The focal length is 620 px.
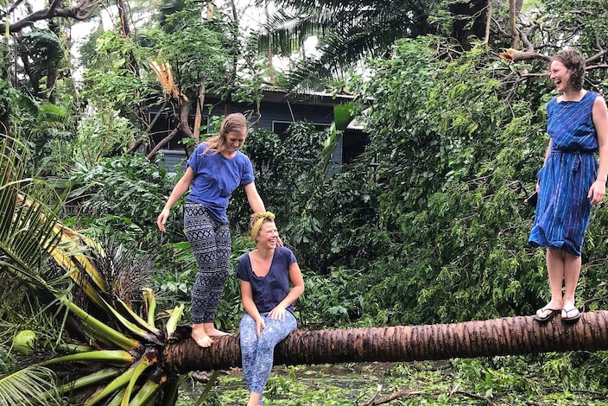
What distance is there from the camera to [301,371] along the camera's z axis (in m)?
7.49

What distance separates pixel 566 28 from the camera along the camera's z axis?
7991mm

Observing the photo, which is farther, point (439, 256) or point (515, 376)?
point (439, 256)

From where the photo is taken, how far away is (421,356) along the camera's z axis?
11.9 ft

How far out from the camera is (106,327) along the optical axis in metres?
4.08

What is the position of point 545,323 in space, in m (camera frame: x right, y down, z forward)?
(1.34, 0.67, 3.39)

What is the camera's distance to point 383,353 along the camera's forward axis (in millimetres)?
3685

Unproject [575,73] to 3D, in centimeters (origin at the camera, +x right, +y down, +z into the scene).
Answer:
(150, -71, 340)

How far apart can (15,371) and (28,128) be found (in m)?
9.39

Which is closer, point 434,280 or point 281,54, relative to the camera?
point 434,280

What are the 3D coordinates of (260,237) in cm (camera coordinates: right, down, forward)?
(-29, 23, 402)

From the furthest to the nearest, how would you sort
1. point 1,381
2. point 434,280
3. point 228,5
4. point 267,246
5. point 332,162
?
point 228,5 > point 332,162 > point 434,280 > point 267,246 > point 1,381

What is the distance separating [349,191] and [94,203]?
13.6 feet

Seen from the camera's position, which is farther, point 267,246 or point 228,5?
point 228,5

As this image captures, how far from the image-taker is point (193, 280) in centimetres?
811

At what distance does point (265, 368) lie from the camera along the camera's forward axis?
3.78 m

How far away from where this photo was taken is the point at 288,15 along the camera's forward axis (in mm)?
13691

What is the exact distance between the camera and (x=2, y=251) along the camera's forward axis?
348 centimetres

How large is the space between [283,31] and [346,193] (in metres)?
5.10

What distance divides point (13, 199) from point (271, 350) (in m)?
1.73

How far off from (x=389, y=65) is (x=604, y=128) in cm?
583

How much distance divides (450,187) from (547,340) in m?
3.98

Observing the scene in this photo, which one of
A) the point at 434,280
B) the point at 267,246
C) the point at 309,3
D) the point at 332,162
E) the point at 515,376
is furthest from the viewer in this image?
the point at 309,3
